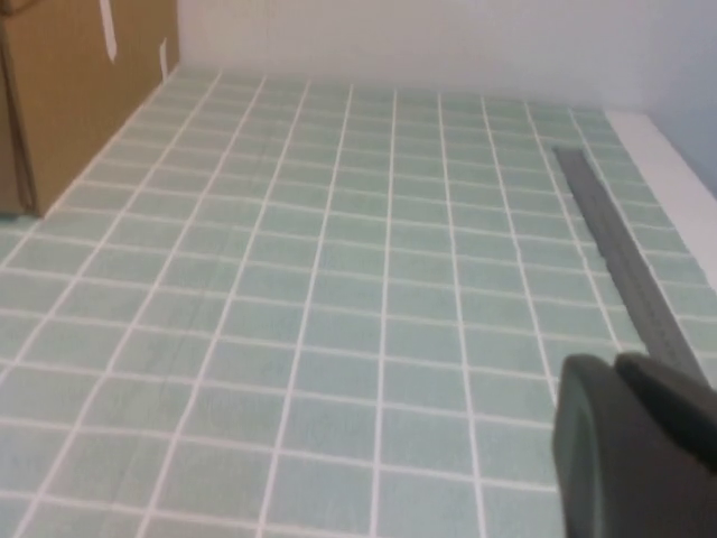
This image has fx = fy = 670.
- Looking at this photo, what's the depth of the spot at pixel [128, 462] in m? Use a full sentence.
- The camera sees the spot at pixel [128, 462] at a depth of 0.308 meters.
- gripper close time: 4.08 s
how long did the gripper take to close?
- 4.08 s
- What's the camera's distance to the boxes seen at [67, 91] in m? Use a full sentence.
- The estimated depth of the boxes seen at [67, 91] from the camera is 0.490 meters.
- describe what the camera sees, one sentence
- A pale green surface with a white grid runs back to a light wall, with a brown box-like object at the top left, a long grey strip on the right and a dark gripper part in the lower right corner.
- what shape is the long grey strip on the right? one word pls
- rectangular
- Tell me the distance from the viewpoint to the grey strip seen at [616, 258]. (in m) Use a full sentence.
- The camera depth at the grey strip seen at [616, 258] is 0.506 meters.
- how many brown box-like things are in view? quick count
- just one
